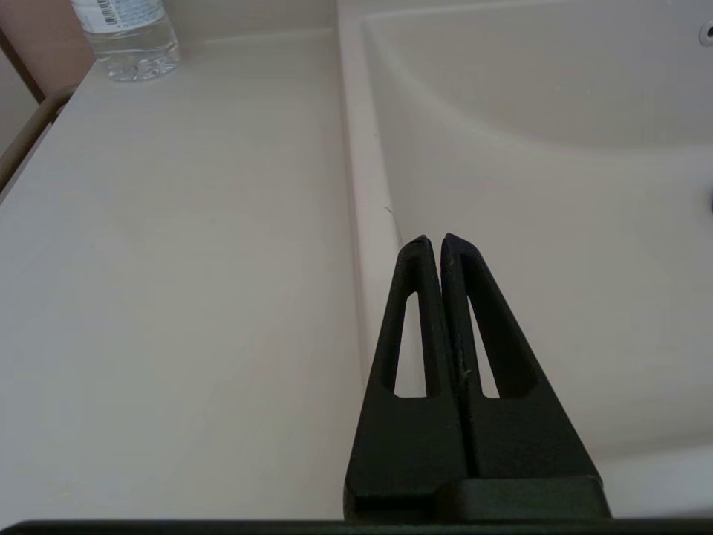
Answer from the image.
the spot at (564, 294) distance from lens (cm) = 31.5
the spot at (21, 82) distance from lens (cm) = 52.4
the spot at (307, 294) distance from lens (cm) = 26.5
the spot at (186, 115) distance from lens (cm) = 39.5
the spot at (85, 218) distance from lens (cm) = 32.4
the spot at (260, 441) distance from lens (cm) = 21.5
